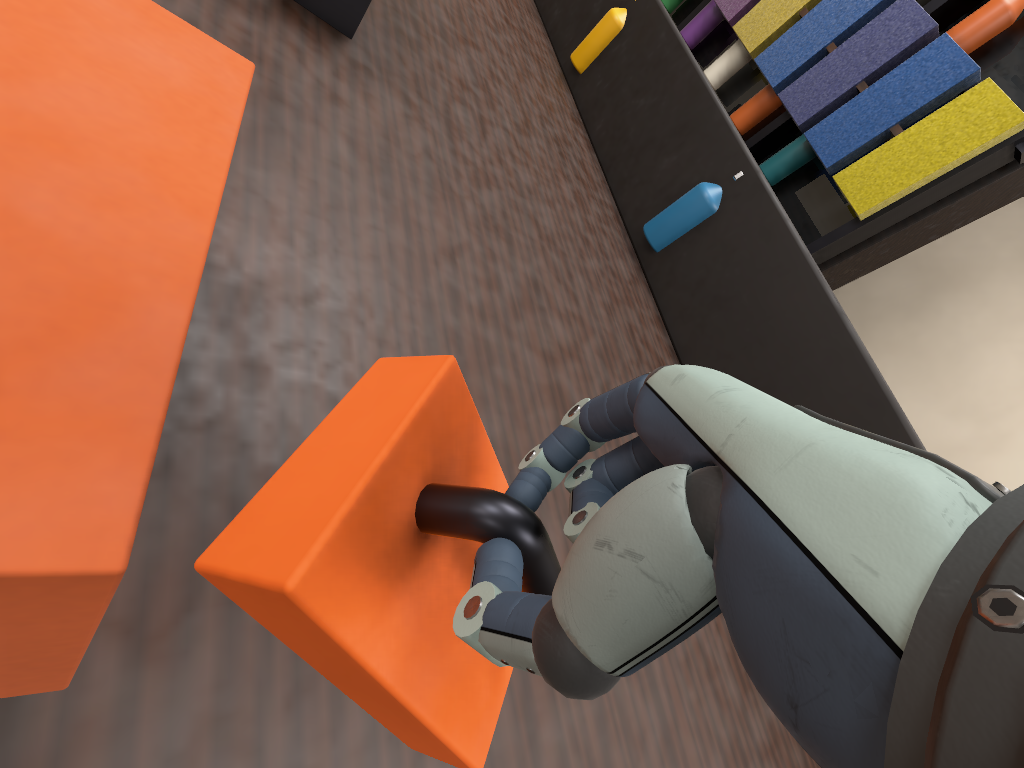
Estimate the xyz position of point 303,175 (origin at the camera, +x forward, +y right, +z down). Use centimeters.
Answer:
(50.4, -23.2, -23.2)

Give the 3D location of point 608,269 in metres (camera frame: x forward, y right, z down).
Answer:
(1.007, 0.215, -0.255)

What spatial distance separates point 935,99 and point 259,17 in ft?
6.25

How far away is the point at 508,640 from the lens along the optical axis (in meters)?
0.10

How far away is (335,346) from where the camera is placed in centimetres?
43.7

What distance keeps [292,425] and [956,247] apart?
9.119 feet

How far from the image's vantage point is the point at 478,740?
0.17 metres

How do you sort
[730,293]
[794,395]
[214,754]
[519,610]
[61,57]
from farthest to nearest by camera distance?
[730,293]
[794,395]
[214,754]
[61,57]
[519,610]

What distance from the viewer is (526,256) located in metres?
0.78

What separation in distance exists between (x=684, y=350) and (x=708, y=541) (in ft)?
3.43

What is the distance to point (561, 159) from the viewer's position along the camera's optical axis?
43.54 inches

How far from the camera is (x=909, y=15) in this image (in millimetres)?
1490

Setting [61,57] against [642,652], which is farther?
[61,57]

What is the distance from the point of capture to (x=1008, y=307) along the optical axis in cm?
187.4

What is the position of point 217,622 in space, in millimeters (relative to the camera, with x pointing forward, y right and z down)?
(289, -188, 152)

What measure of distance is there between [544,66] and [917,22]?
1247 mm

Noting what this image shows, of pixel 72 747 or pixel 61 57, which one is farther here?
pixel 72 747

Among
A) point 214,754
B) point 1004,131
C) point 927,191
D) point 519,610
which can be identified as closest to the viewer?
point 519,610

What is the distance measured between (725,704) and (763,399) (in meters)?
0.72

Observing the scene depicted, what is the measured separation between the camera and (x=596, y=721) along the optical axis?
457 mm

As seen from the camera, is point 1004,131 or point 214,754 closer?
point 214,754

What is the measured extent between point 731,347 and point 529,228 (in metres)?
0.51

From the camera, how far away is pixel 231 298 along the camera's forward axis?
1.268ft
